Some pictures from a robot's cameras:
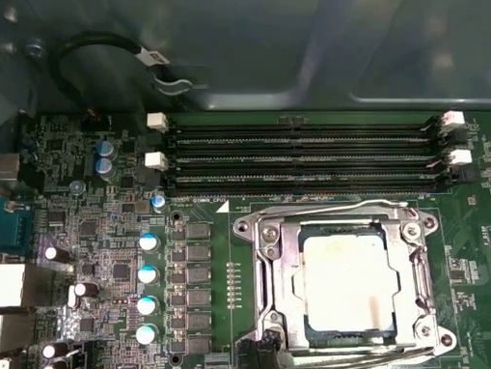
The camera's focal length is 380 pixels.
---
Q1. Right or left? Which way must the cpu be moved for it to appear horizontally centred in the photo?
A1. Left.

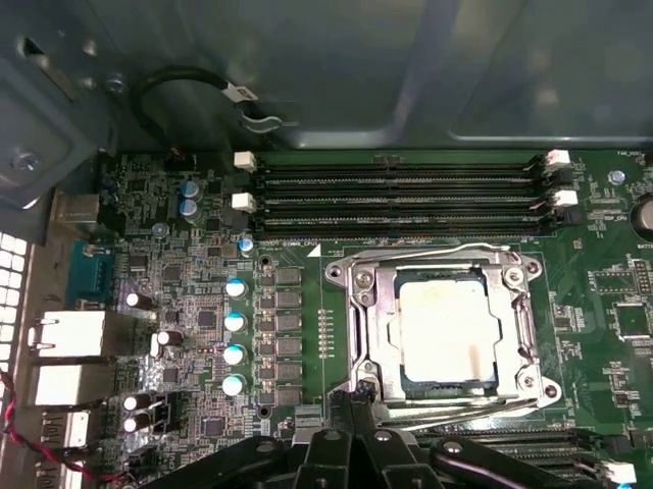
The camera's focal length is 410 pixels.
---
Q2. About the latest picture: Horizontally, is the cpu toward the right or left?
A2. Right.

